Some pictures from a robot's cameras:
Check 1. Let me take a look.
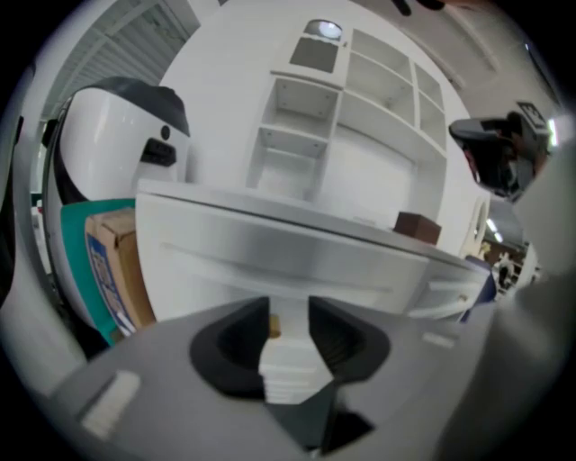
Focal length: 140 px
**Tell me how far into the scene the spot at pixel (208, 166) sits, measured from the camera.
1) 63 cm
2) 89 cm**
1) 63 cm

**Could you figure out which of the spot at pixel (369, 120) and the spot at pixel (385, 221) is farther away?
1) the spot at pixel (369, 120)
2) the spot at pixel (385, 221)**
2) the spot at pixel (385, 221)

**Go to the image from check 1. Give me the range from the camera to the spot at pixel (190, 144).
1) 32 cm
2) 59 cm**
2) 59 cm

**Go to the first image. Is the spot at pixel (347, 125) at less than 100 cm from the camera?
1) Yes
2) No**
1) Yes

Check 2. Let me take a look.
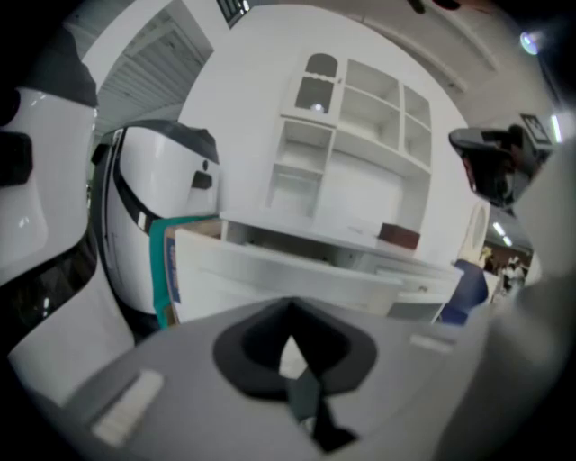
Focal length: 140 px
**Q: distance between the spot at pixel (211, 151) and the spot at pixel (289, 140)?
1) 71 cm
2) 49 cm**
2) 49 cm

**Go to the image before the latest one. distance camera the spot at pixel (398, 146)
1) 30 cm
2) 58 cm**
2) 58 cm

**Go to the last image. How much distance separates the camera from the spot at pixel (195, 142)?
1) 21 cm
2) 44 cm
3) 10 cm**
2) 44 cm

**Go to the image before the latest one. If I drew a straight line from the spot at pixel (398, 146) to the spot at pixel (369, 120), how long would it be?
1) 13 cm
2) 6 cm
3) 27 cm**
3) 27 cm

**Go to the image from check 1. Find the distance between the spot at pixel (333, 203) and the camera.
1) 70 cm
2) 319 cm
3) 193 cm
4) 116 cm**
1) 70 cm

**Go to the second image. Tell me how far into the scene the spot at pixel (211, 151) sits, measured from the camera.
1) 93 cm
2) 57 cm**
2) 57 cm

